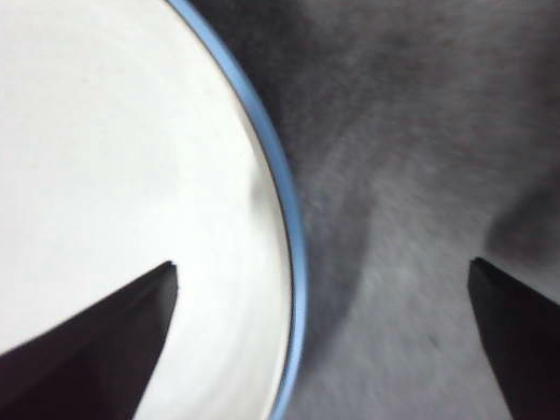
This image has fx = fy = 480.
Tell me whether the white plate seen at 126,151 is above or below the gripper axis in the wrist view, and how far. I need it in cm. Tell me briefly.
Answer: 1.9 centimetres up relative to the gripper axis.
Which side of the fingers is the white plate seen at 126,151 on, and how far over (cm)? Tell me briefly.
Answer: Around 6.3 centimetres to the left.
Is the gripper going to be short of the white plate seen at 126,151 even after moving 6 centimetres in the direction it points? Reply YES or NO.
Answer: NO
